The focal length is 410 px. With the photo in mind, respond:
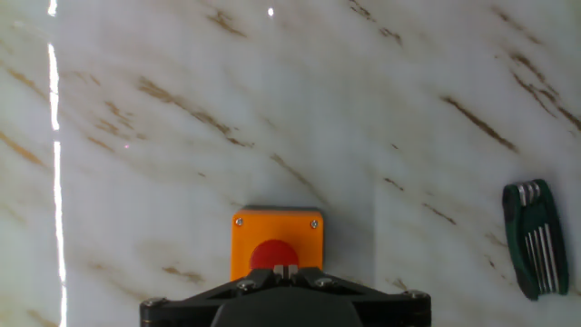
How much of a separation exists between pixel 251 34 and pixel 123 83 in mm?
134

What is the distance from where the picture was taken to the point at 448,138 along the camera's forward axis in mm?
396

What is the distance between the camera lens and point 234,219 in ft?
1.122

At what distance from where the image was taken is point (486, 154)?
39.6 centimetres

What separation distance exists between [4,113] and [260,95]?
0.253m

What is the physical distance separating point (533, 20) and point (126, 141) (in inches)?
16.10

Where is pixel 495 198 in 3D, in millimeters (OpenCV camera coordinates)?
(194, 37, 397)

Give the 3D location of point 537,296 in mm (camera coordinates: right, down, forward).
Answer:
(224, 125, 377)

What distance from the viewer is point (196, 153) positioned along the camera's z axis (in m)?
0.402

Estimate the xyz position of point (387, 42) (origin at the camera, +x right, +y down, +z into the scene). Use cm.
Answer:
(9.0, -11.3, 39.6)

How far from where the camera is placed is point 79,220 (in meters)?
0.407

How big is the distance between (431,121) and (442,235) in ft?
0.365

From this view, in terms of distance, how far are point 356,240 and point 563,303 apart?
209 millimetres

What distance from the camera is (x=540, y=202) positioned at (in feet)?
1.252

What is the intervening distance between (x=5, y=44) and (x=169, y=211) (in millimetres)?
230

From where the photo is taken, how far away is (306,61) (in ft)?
1.304

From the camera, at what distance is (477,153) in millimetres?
396

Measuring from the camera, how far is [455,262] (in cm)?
39.9
